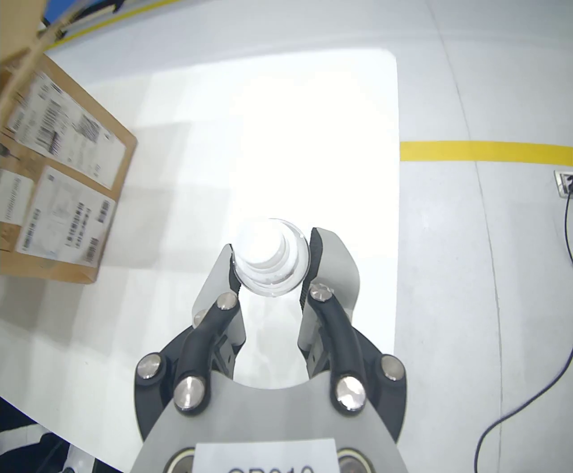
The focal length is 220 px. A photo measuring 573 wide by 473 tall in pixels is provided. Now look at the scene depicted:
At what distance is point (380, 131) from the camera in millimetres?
273

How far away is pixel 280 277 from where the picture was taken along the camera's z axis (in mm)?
93

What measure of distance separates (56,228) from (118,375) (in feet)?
0.63

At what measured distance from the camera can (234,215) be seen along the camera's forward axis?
0.28 m

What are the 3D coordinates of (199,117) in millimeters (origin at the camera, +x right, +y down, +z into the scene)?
(-130, -181, 335)

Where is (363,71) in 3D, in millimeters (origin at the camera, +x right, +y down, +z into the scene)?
(117, -232, 302)

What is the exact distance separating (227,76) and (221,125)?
0.324 ft

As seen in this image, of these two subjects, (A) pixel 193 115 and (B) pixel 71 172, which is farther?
(A) pixel 193 115

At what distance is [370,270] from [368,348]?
172mm

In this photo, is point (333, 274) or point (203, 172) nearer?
point (333, 274)

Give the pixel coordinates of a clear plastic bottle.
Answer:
(271, 264)

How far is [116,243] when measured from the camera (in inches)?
11.97

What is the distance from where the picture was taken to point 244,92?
0.33 metres

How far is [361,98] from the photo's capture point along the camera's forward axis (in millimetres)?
291

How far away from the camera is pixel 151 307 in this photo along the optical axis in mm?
268

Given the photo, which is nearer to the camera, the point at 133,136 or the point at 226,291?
the point at 226,291

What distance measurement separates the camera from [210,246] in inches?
10.84

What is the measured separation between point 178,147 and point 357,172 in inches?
10.38
